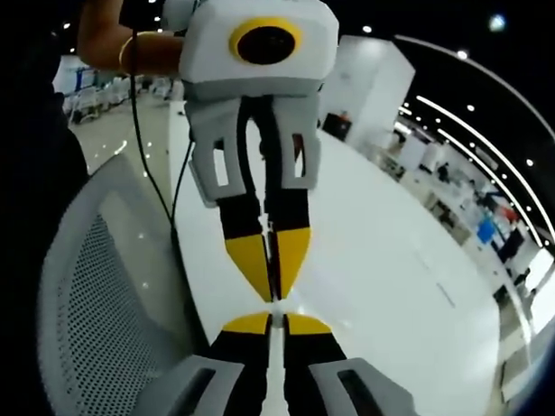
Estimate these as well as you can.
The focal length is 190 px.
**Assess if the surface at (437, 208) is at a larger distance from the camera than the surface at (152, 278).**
yes

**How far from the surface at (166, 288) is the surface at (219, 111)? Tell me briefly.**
Around 231 millimeters, point to point.

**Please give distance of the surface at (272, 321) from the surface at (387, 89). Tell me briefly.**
2922 millimeters

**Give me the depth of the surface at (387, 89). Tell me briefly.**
Depth: 1930 millimeters.

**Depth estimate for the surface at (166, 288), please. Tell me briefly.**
Approximately 212 millimeters.

